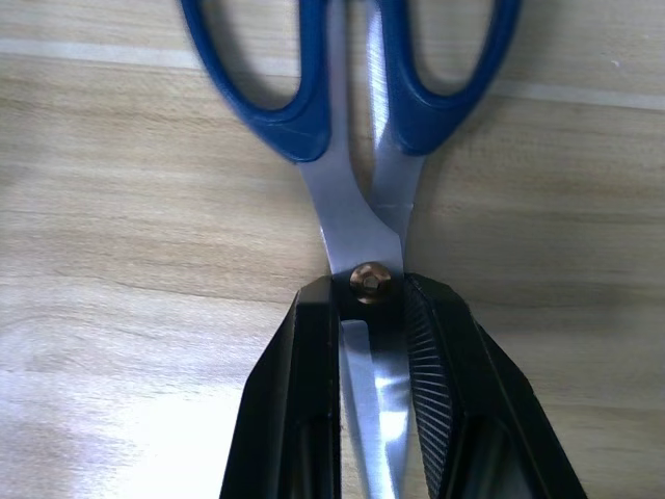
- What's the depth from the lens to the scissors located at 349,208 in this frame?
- Around 9.8 cm.
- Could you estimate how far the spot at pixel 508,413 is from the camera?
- Around 6.0 cm.
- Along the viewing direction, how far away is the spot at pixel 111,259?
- Around 10.8 cm.
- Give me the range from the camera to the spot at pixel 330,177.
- Around 9.7 cm.
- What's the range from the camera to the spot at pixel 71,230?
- Around 10.7 cm.
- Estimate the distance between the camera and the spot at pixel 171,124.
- Around 10.4 cm.
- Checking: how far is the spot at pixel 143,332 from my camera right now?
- Around 11.0 cm.
